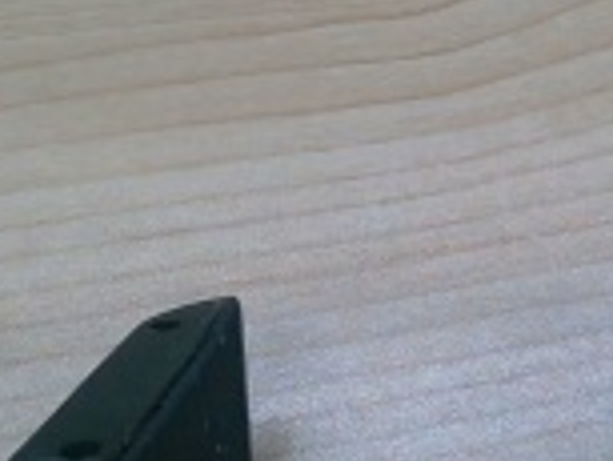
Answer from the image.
Of pixel (490, 142) and pixel (594, 354), the one farther from the camera is pixel (490, 142).
Measured from the camera, pixel (306, 158) is 13.5 cm away.
Between pixel (182, 414) and pixel (66, 318), the one more in the foreground is pixel (182, 414).
Relative to the camera, pixel (262, 266) sits at a depth of 12.5 cm.
Measured point to point, pixel (490, 142) and pixel (486, 246) are 1.9 cm apart.
As the crow flies, pixel (306, 158) to pixel (66, 318) is 4.1 cm.
